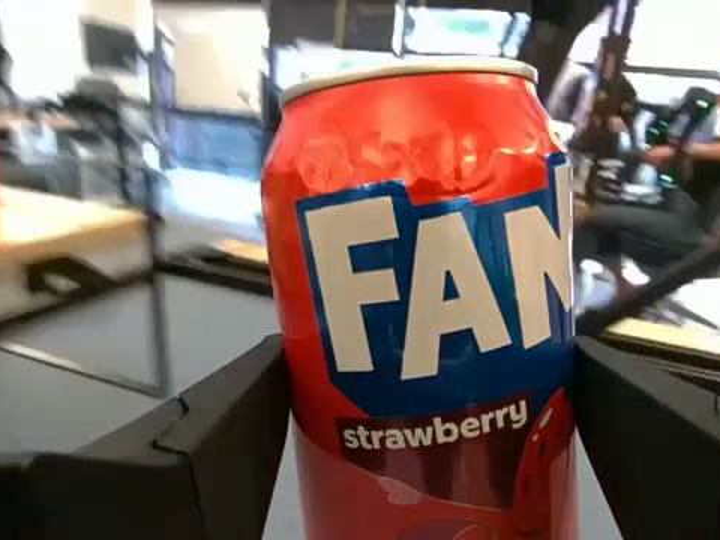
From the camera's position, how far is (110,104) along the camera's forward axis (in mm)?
3145

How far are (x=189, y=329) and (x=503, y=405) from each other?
19.55 inches

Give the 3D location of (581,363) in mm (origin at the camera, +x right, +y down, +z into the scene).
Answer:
(43, 18, 91)

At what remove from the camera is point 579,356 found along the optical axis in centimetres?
9.2

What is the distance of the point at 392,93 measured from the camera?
0.079 m

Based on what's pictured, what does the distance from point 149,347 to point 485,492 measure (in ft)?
1.534

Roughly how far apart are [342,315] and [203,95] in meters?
3.701

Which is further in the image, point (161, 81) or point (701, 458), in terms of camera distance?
point (161, 81)

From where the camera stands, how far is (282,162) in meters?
0.086

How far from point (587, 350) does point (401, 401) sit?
40mm

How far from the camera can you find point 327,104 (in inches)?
3.25

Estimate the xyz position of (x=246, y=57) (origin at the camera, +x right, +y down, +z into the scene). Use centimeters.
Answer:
(-75.0, -141.5, 328.3)

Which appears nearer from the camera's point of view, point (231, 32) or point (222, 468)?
point (222, 468)

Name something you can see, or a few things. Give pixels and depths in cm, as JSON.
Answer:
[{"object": "red strawberry soda can", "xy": [417, 285], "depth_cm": 7.9}]

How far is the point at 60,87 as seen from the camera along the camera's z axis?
3.028 metres

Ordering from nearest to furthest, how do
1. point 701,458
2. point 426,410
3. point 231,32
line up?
1. point 701,458
2. point 426,410
3. point 231,32

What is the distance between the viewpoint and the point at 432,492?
82 millimetres

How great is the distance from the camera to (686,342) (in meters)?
0.535
